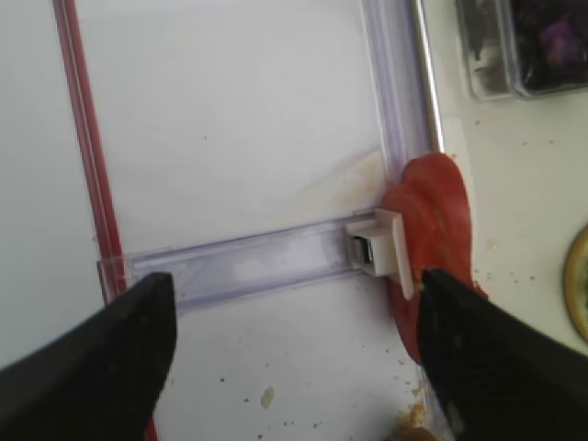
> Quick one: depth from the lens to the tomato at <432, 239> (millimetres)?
208 millimetres
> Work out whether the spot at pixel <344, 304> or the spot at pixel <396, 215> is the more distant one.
the spot at pixel <344, 304>
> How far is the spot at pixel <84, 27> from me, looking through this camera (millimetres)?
236 millimetres
